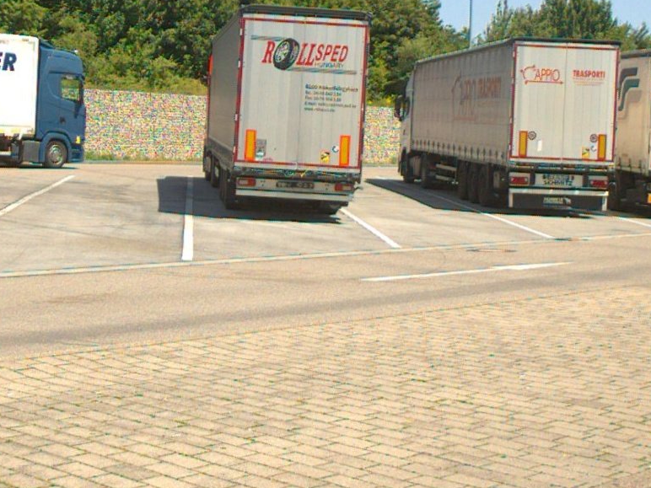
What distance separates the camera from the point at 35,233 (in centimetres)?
2148

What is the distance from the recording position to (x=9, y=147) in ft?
139

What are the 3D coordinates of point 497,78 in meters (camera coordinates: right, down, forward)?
(4.23, -3.91, 33.98)

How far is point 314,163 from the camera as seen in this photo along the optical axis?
2672cm

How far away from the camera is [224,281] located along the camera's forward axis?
614 inches

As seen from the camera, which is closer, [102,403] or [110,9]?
[102,403]

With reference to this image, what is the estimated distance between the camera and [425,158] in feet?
143

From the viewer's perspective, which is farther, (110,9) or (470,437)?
(110,9)

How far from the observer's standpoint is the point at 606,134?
3277 centimetres

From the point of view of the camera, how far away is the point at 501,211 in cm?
3317

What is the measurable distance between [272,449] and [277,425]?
50 cm

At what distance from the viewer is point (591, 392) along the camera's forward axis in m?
8.40

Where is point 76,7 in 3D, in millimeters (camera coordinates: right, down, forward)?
(-10242, -9273, 55015)

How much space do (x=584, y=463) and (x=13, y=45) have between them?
3766cm

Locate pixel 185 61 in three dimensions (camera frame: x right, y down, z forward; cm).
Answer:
(-602, -750, 5838)

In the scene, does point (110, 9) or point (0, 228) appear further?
point (110, 9)

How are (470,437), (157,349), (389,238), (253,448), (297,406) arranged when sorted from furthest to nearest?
(389,238) > (157,349) > (297,406) > (470,437) > (253,448)

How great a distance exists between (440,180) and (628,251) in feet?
68.3

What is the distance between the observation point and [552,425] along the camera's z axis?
7.42 meters

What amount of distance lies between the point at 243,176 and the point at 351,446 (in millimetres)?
22002

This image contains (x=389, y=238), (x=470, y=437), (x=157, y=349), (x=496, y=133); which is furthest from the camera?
(x=496, y=133)

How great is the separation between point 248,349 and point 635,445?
3.13 meters

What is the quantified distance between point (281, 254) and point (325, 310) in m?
7.54
